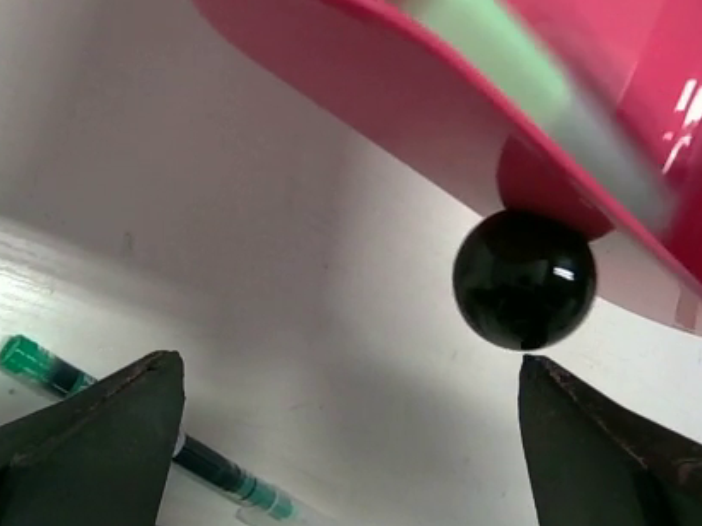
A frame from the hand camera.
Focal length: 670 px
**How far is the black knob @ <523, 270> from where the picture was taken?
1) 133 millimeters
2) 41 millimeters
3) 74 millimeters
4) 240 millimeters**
1

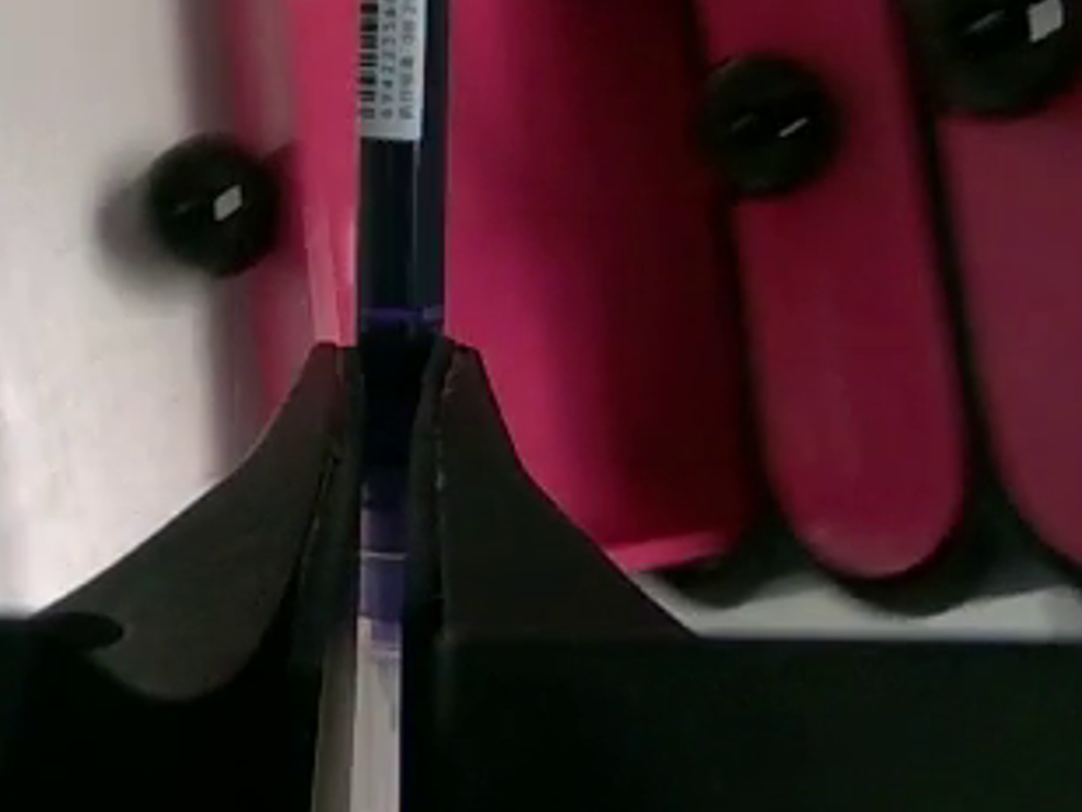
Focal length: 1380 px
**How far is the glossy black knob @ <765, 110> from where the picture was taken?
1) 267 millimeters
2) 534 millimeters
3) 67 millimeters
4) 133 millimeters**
1

